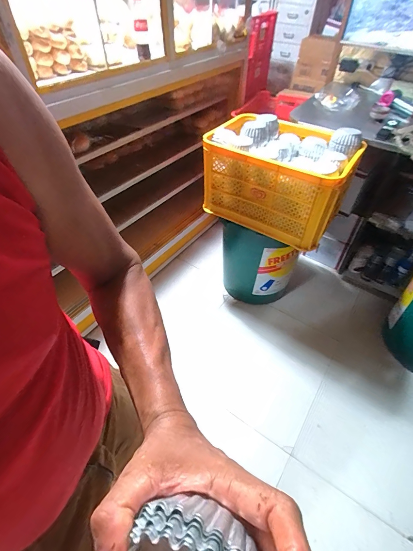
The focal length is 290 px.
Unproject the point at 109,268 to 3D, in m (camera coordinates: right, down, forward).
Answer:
(-0.114, -0.008, 0.337)

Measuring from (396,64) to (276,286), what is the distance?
1027 mm

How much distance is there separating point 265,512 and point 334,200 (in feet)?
3.082

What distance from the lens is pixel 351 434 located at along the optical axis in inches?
44.26

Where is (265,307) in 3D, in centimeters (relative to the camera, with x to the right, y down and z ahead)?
(31.2, 16.9, 151.2)

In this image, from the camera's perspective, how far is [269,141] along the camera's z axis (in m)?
1.073

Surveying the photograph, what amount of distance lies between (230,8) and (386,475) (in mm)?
2428

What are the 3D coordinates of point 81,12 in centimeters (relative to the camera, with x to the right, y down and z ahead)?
(-40.6, -85.6, 93.7)

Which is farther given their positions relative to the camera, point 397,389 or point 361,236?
point 361,236

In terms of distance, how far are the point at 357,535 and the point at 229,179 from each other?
1.245 meters

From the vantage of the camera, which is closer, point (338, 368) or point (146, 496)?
point (146, 496)

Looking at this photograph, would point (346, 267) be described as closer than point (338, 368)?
No

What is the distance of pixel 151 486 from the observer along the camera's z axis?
0.598 feet

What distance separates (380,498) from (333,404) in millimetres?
318

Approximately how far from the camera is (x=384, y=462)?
105.7 cm

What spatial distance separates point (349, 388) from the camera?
123.8 cm

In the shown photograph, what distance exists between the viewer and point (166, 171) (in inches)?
60.03

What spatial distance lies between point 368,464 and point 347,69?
5.480ft

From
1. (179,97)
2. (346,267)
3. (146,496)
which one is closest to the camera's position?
(146,496)

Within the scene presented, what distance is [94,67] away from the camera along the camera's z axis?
954 mm

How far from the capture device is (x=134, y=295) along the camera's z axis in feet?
1.118

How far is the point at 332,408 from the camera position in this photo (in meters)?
1.189

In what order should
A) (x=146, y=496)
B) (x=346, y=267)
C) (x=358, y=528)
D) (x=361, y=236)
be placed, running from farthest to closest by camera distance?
1. (x=346, y=267)
2. (x=361, y=236)
3. (x=358, y=528)
4. (x=146, y=496)
